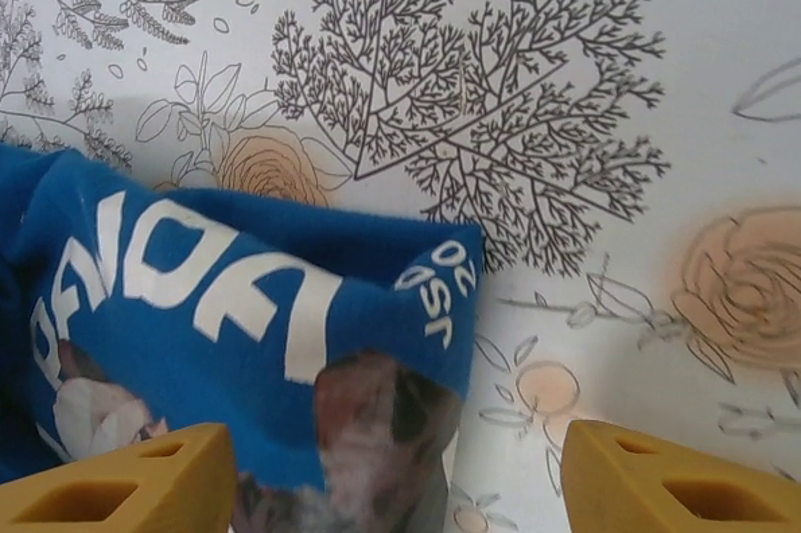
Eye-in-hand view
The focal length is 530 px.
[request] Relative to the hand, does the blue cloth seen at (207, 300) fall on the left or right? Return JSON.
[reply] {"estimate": "left"}
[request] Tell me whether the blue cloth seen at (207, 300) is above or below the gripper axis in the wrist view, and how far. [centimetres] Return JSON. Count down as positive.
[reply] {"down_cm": -1.8}
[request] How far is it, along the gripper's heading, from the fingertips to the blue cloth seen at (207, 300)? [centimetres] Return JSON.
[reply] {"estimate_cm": 2.0}
